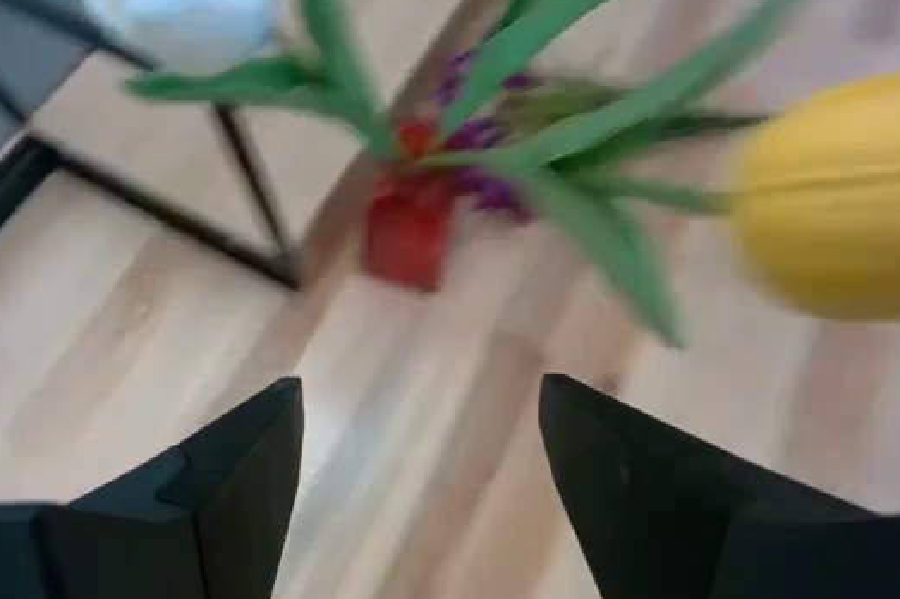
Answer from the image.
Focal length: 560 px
In end-effector terms, how much left/right and up/down until the tool tip points at the yellow bloom near (837, 194)?
Adjust 0.050 meters to the right and 0.044 meters up.
